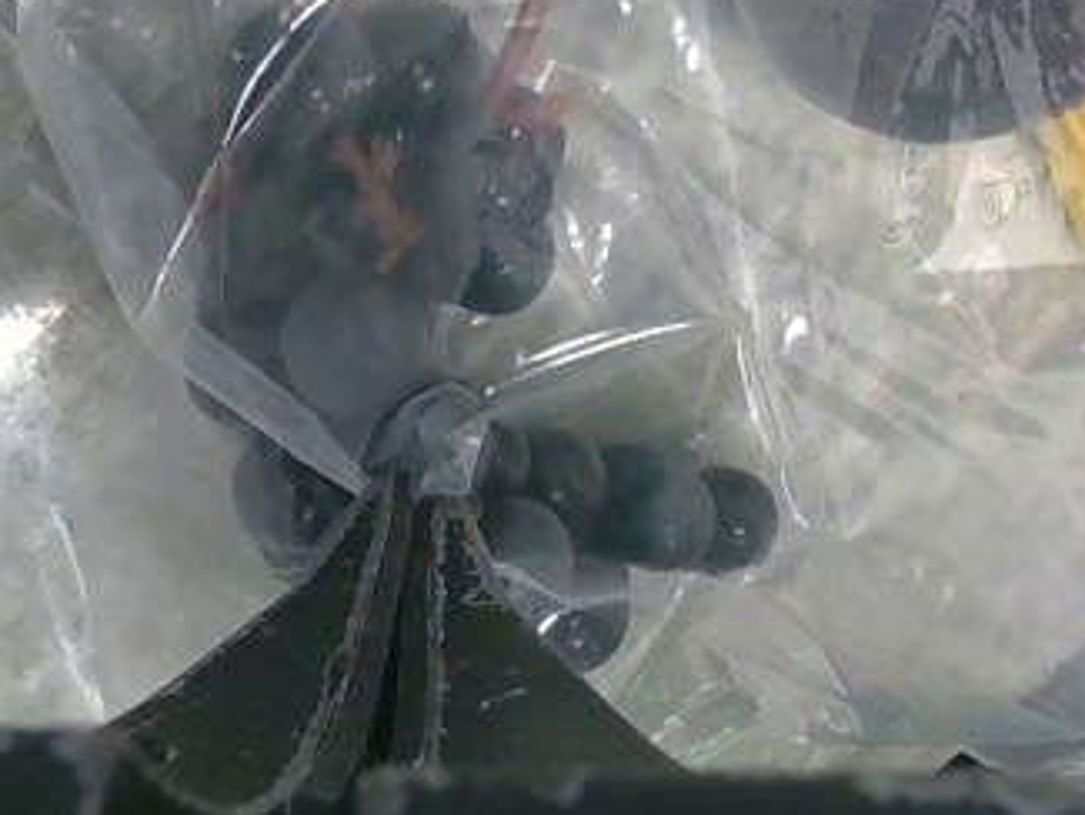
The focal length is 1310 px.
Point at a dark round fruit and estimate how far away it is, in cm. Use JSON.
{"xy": [749, 519], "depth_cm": 24.5}
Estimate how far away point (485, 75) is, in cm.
20.3
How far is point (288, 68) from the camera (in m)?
0.193
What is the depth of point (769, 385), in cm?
25.3
